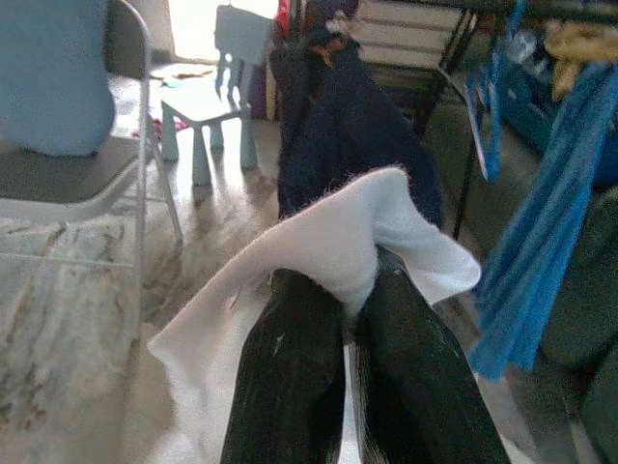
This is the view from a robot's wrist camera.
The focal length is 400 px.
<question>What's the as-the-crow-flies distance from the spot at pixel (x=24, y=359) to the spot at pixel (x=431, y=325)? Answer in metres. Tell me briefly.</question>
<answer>Estimated: 1.124 m.</answer>
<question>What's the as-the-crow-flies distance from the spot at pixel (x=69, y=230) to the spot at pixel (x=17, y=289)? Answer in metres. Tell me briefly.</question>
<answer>Estimated: 0.249 m.</answer>
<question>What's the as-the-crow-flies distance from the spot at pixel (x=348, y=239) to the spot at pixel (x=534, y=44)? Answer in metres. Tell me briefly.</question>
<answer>Estimated: 1.282 m.</answer>
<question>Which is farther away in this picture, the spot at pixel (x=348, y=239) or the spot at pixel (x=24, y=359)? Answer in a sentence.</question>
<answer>It's the spot at pixel (x=24, y=359).</answer>
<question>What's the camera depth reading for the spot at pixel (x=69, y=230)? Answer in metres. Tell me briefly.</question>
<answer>1.244 m, roughly.</answer>
